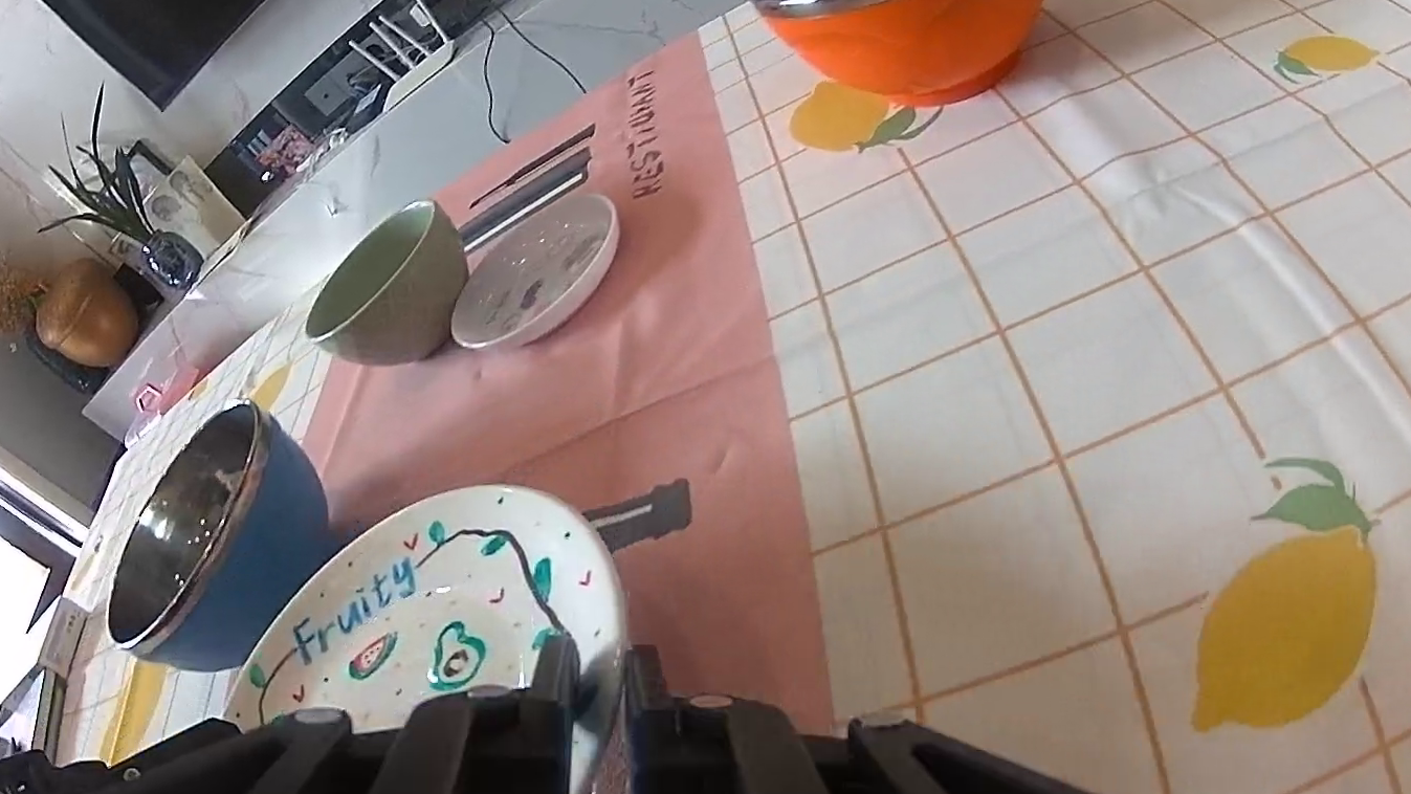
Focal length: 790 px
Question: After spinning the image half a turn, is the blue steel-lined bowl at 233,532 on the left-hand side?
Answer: No.

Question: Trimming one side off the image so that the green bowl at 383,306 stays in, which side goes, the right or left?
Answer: Right.

